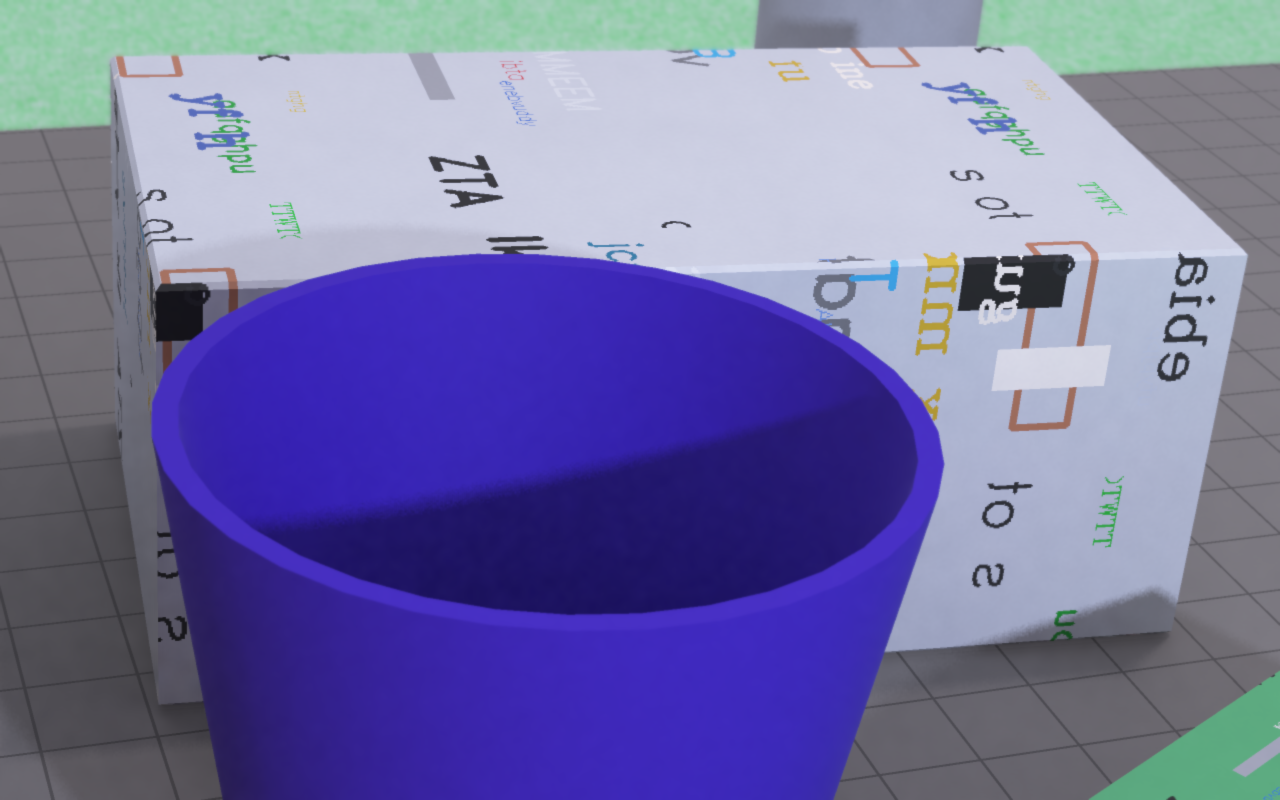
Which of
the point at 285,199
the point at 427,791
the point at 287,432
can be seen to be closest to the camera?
the point at 427,791

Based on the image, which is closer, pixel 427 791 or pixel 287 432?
pixel 427 791

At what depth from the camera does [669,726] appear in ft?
0.89

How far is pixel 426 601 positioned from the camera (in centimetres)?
26.4

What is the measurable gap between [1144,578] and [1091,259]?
0.06 metres

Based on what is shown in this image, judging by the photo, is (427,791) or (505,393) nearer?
(427,791)

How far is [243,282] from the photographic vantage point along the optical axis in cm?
36.2

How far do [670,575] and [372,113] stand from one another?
112 millimetres

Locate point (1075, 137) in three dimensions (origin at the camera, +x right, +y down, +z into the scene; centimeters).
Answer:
(7.3, -4.4, 43.7)

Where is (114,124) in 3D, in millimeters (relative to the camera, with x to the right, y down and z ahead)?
(-87, -45, 431)

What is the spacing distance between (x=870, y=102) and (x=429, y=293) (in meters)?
0.13

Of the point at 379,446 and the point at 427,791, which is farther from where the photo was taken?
the point at 379,446

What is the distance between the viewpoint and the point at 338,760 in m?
0.28

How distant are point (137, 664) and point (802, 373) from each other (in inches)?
5.06

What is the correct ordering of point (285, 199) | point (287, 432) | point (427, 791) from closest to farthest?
point (427, 791) → point (287, 432) → point (285, 199)

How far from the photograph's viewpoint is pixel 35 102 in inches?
112.63

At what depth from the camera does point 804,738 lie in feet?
0.94

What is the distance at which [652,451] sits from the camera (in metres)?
0.34

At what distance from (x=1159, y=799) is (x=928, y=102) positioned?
0.15 meters

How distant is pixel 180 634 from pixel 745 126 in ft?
0.41

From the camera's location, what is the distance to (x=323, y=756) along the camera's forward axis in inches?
11.05

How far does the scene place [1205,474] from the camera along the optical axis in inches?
19.02

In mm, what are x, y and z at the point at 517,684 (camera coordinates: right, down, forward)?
(-12, 29, 266)
